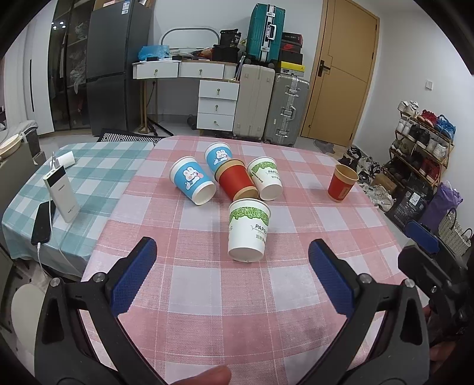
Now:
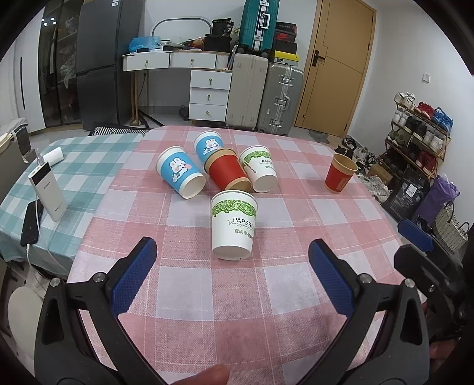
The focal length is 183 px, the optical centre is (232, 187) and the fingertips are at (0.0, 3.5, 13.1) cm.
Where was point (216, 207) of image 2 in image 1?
[233, 214]
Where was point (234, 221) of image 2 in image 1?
[248, 226]
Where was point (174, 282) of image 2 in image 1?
[186, 280]
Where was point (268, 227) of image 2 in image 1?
[273, 232]
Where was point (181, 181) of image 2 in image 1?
[194, 189]
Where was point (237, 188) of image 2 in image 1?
[248, 196]
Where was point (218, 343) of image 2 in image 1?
[225, 336]
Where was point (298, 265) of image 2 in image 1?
[300, 267]
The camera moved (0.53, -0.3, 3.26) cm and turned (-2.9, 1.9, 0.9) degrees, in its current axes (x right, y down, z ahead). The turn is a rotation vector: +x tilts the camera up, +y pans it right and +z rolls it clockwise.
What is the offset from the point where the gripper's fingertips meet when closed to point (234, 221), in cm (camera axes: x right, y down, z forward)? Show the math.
Match in image 1: (248, 226)
Lens distortion: small
With the camera's turn undone = (248, 226) rotated by (2.9, -1.9, -0.9) degrees = (242, 216)
Disparity in x = 242 - 234 = 8 px, too small to triangulate
Depth ≈ 27.2 cm
Right of the camera = (x - centre x) * depth / focal length = (234 - 232) * 27.2 / 183 = 0.3 cm
Down from the camera = (y - centre y) * depth / focal length = (221 - 187) * 27.2 / 183 = 5.1 cm
Offset = (right, down, depth) - fingertips = (0.3, 5.1, 27.2) - (0.0, 3.5, 13.1) = (0.3, 1.6, 14.1) cm
Between the fingers? no
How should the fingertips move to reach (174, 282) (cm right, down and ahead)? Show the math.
Match in image 1: (186, 280)
Lens distortion: too large to triangulate
Depth ≈ 24.3 cm
Right of the camera ≈ -8.9 cm
Down from the camera ≈ 14.6 cm
Offset = (right, down, depth) - fingertips = (-8.9, 14.6, 24.3) - (0.0, 3.5, 13.1) = (-8.9, 11.1, 11.2) cm
Between the fingers? no
